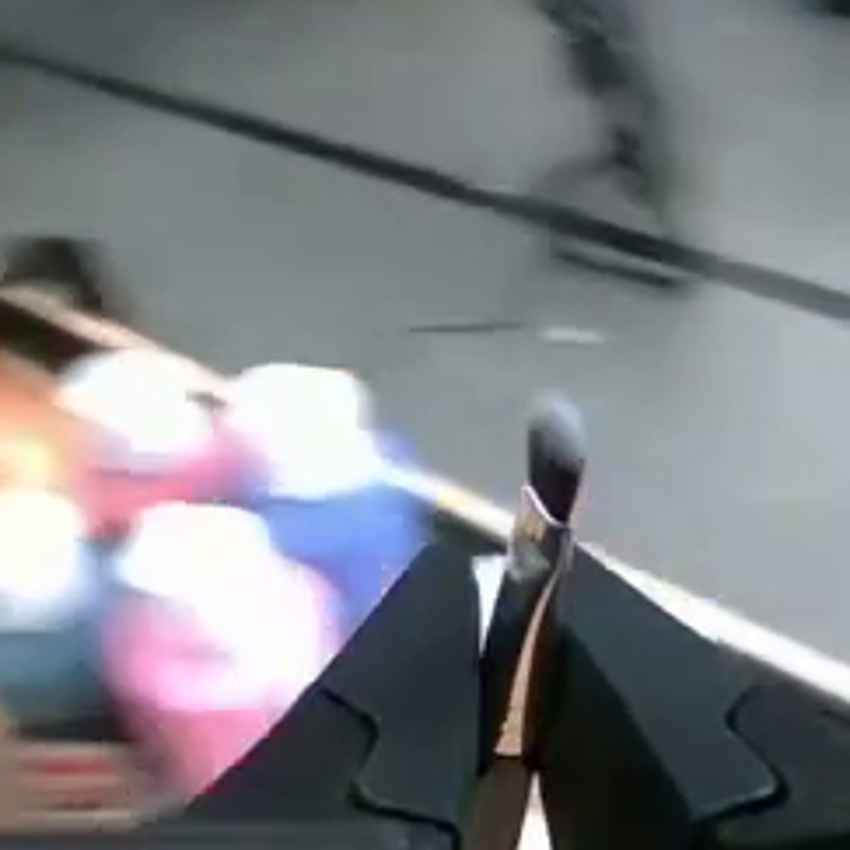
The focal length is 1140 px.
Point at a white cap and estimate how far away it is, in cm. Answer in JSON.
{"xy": [299, 407], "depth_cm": 28.9}
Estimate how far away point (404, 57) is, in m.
2.77
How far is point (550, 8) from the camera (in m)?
1.80
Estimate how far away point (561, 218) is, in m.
2.12
